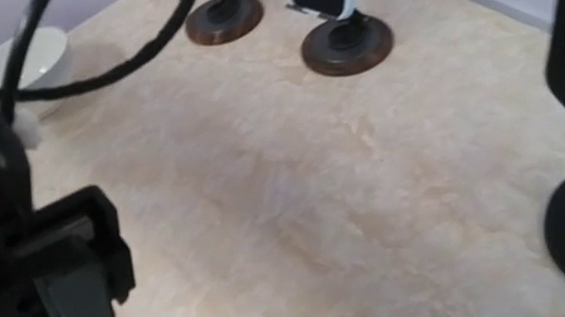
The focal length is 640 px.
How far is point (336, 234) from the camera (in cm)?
49.0
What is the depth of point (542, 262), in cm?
42.3
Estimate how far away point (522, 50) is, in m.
0.57
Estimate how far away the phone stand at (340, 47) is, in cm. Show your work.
True span ≈ 9.2 cm
Edges: (305, 61), (390, 29)
Span in the image = sqrt((390 - 305)^2 + (61 - 29)^2) = 91 px
Depth = focal length * true span / span in the image = 640 * 9.2 / 91 = 64.7 cm
